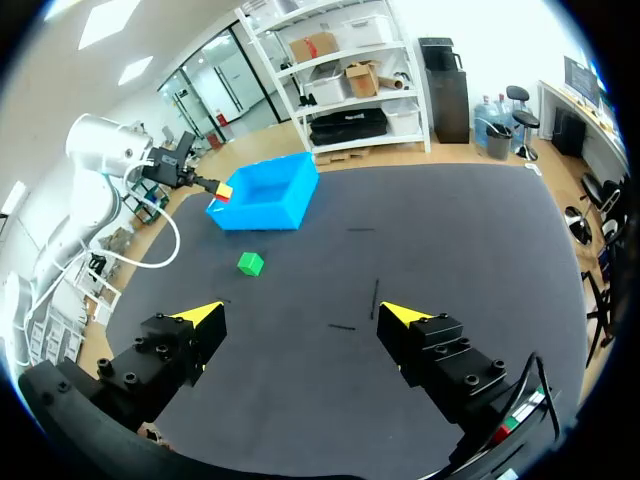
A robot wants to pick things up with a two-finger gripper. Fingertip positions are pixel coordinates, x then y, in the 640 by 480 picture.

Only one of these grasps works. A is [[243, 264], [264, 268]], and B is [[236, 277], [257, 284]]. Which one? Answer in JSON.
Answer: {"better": "A", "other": "misses"}

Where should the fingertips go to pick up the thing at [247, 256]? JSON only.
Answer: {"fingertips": [[245, 281], [261, 253]]}

